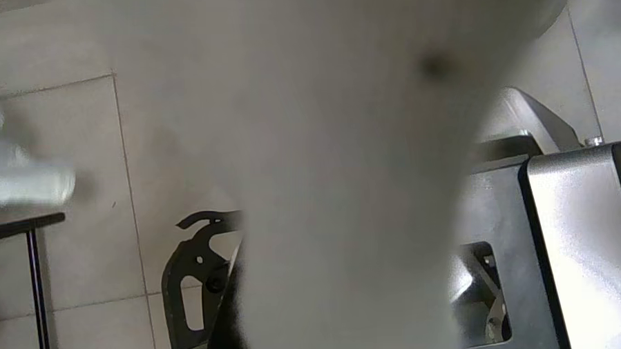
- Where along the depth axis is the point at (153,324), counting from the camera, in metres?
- 1.090 m.
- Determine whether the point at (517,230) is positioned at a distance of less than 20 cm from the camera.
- No.
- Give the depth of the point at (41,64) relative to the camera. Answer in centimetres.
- 115.5 cm.
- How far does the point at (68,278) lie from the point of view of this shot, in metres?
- 1.096 m.
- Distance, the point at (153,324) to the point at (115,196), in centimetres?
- 33.7 cm.
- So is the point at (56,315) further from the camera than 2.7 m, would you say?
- No.
